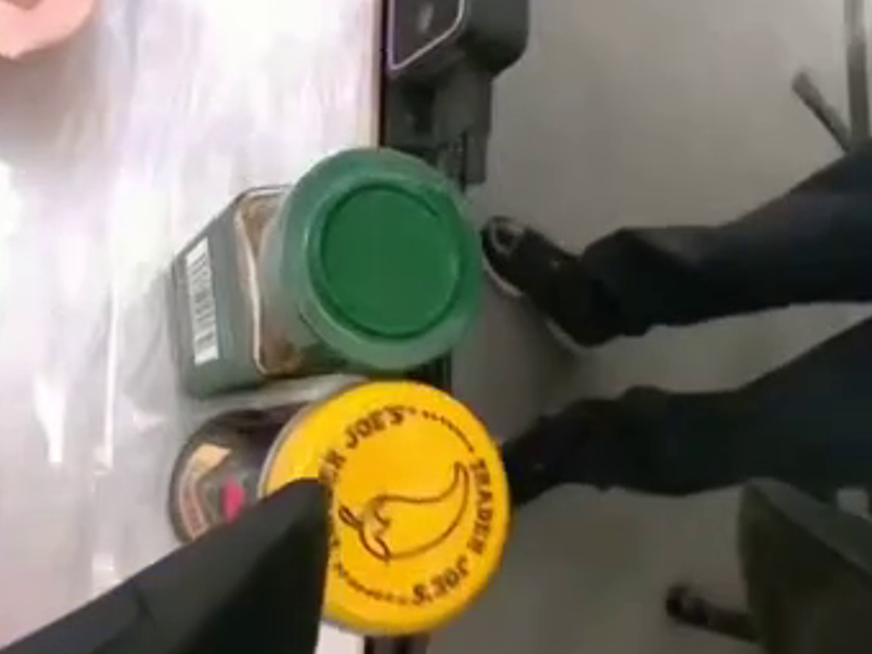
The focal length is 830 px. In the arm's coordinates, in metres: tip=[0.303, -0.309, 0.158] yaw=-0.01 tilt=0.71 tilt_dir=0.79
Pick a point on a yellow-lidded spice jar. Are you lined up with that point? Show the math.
Yellow-lidded spice jar: at (388, 506)
Where the gripper would land if lowered vertically: (402, 516)
Offset right in the picture ~ -0.003 m
Offset up in the picture ~ 0.002 m
Picture right, in the arm's axes = (cos(yaw), sin(yaw)) = (cos(-0.01), sin(-0.01)) = (1.000, -0.010)
Picture up, in the arm's axes = (-sin(yaw), cos(yaw)) = (0.010, 1.000)
Move = offset right * picture right + offset up * picture up = -0.003 * (1.000, -0.010) + 0.002 * (0.010, 1.000) = (-0.003, 0.002) m
Goal = tip + move = (0.303, -0.309) + (-0.003, 0.002) = (0.300, -0.307) m
Distance to move = sqrt((-0.003)**2 + 0.002**2) = 0.004 m
Lined up (within 0.02 m)? 0.004 < 0.02, so yes
